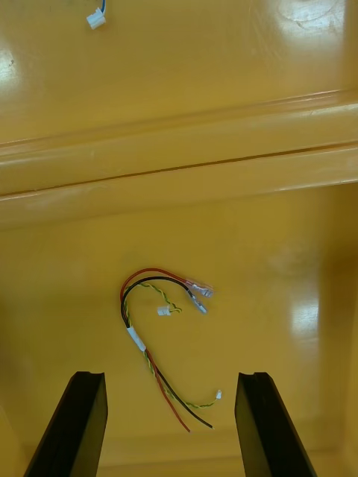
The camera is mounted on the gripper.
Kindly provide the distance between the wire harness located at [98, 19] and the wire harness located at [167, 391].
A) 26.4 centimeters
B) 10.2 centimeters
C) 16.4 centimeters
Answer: A
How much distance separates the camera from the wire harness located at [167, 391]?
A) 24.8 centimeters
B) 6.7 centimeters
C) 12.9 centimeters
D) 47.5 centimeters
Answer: A
